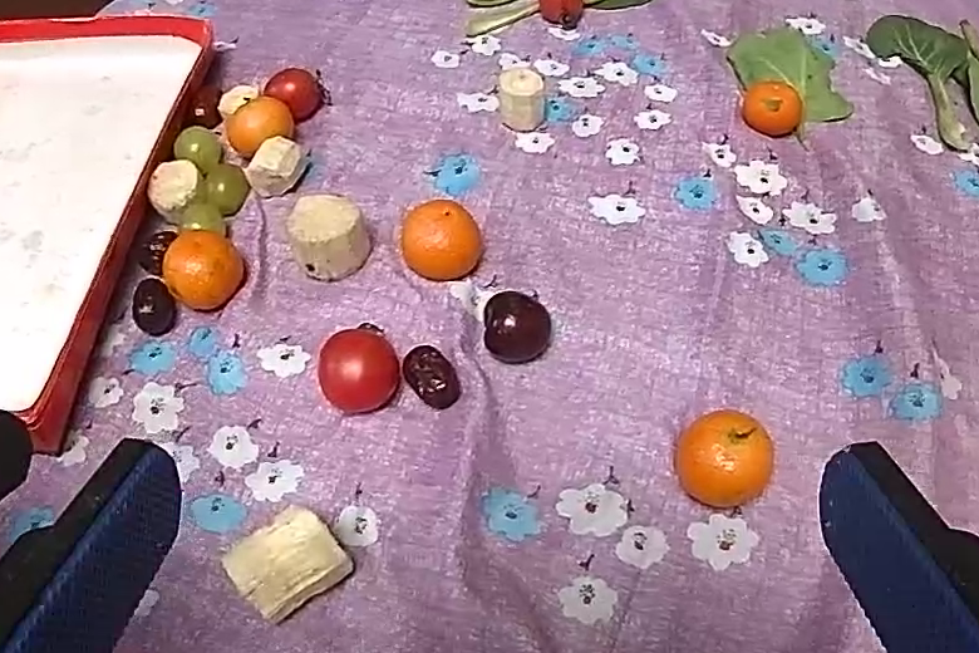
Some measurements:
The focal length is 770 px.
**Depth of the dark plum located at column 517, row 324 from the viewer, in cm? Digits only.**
30.6

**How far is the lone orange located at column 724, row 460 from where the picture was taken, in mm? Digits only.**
253

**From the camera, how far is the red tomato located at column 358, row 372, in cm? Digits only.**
28.6

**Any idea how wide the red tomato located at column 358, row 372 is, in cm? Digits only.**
3.4

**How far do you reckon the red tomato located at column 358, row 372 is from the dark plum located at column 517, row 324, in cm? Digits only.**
6.6

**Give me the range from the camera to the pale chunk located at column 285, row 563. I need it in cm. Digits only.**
22.8

